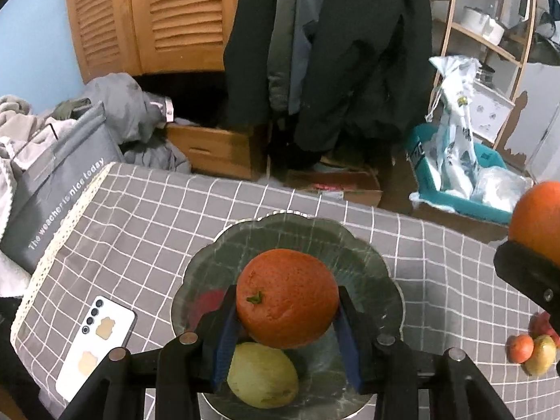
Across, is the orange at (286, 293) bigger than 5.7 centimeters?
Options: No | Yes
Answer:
No
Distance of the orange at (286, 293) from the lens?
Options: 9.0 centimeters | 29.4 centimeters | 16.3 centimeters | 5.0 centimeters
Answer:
9.0 centimeters
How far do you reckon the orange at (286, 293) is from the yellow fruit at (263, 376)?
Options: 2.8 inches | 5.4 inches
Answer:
5.4 inches
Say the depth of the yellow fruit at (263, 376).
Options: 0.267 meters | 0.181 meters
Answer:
0.181 meters
